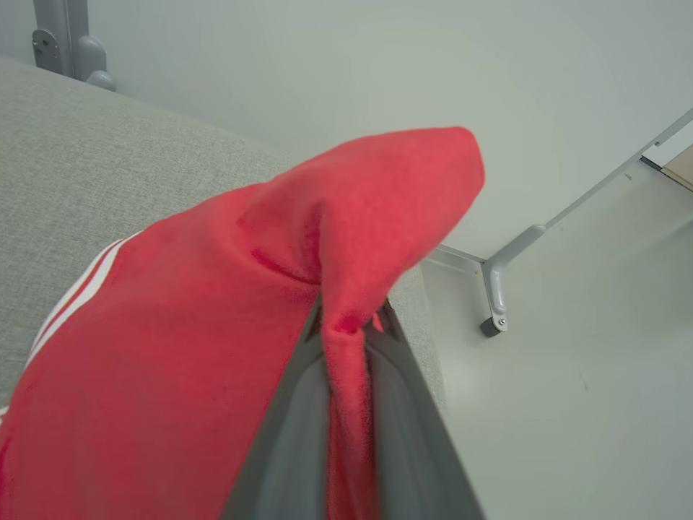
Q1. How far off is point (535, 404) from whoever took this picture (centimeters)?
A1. ~93.9 centimeters

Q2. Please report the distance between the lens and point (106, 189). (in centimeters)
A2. ~25.0 centimeters

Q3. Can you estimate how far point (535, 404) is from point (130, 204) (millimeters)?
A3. ~1032 millimeters

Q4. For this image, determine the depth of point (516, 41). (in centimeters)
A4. ~53.3 centimeters

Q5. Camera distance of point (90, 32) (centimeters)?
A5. ~52.1 centimeters

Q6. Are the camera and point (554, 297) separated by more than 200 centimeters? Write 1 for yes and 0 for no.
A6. 0

